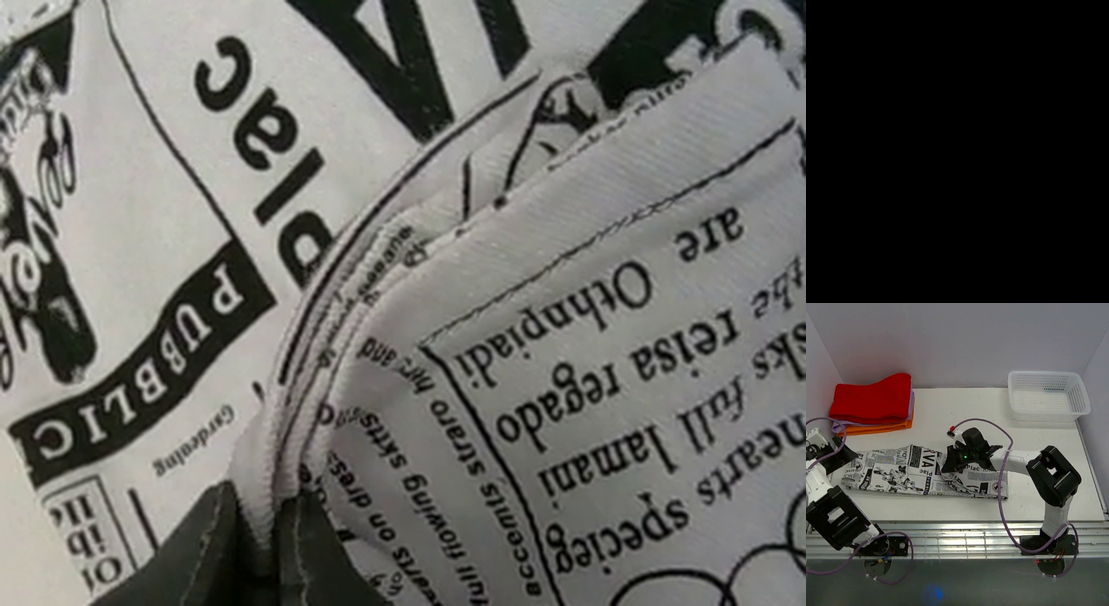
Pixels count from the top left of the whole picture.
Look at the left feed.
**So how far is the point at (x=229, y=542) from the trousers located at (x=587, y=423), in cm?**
About 5.7 centimeters

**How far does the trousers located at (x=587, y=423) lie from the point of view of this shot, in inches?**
About 5.7 inches

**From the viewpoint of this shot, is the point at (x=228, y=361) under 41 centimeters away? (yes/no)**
Yes

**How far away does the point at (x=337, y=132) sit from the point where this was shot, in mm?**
About 184 millimeters

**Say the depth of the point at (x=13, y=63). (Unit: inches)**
About 9.4 inches

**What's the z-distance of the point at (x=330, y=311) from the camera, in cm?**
About 14.4 centimeters

